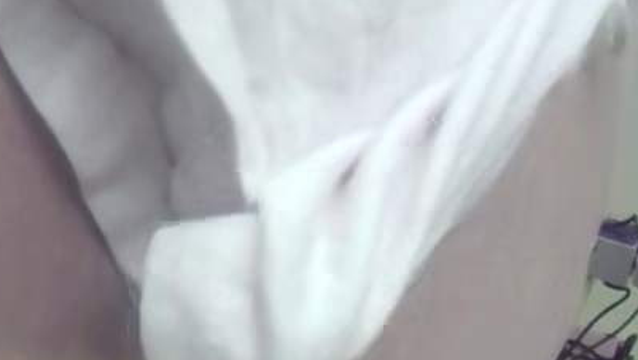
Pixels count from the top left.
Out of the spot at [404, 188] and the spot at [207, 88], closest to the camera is the spot at [207, 88].
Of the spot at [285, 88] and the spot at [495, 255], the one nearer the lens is the spot at [285, 88].
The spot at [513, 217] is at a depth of 31.8 cm.
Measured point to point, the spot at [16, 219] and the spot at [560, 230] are 44.1 cm apart.
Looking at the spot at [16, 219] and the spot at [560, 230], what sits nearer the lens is the spot at [16, 219].
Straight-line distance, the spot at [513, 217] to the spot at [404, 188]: 22.3 cm.
